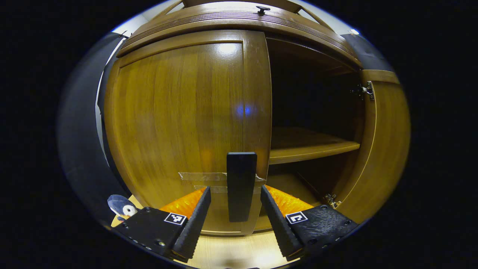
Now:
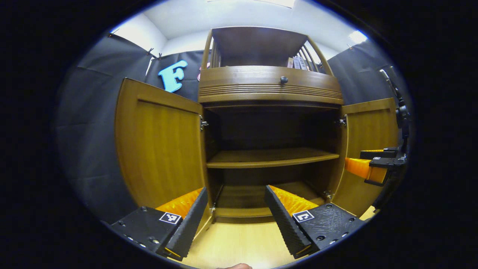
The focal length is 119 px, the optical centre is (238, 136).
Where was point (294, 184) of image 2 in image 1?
[281, 179]
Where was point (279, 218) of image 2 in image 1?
on the gripper
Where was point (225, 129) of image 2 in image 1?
hidden
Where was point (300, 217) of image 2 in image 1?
on the gripper
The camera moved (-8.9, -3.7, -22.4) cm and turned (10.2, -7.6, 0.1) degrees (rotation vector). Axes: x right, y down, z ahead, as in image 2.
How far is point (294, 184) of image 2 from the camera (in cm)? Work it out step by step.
In image 1: (281, 179)
Lens distortion: too large to triangulate
Estimated depth: about 66.0 cm
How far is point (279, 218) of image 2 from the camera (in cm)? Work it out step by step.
In image 1: it moves with the camera, so can't triangulate
Estimated depth: about 8.3 cm
